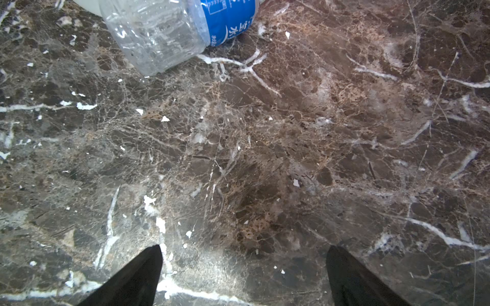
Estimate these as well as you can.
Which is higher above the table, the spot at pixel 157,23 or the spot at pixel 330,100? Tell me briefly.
The one that's higher is the spot at pixel 157,23.

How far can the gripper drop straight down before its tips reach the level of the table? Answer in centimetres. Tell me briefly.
The fingertips are 7.4 centimeters off the table.

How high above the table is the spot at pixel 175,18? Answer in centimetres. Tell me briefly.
Measured up from the table, the spot at pixel 175,18 is at 5.4 centimeters.

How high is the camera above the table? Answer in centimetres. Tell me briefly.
The lens's height over the table is 17.4 centimeters.

